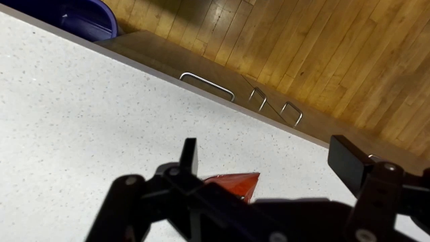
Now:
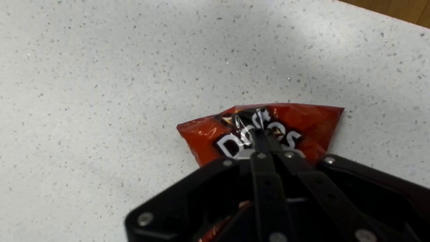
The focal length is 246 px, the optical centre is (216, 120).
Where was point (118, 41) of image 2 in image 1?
[102, 127]
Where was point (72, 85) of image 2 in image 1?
[64, 153]
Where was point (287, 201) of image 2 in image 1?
on the gripper
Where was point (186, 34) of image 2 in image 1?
[153, 126]
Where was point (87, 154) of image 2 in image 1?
[79, 195]
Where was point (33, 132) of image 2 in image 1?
[29, 183]
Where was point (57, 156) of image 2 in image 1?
[53, 198]
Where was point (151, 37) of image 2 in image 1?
[128, 127]
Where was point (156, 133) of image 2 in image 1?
hidden
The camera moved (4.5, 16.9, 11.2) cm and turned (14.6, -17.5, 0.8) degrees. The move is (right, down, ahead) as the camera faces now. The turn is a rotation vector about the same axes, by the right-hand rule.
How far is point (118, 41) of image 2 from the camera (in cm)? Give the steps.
Match in image 1: (102, 127)
Lens distortion: small
Corrected for the turn = (102, 127) rotated by (-14.6, 17.5, -0.8) degrees = (182, 190)
Disparity in y = 190 - 41 = 149 px
Pixels from centre = 190 - 120 = 70 px
Depth = (focal length * move down - pixels from centre * move ahead) / disparity = (246 * 16.9 - 70 * 11.2) / 149 = (4157.4 - 784) / 149 = 3373.4 / 149 = 22.6 cm
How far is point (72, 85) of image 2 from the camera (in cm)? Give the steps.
Match in image 1: (64, 153)
Lens distortion: small
Corrected for the turn = (64, 153) rotated by (-14.6, 17.5, -0.8) degrees = (149, 214)
Disparity in y = 214 - 85 = 129 px
Pixels from centre = 214 - 120 = 94 px
Depth = (focal length * move down - pixels from centre * move ahead) / disparity = (246 * 16.9 - 94 * 11.2) / 129 = (4157.4 - 1052.8) / 129 = 3104.6 / 129 = 24.1 cm
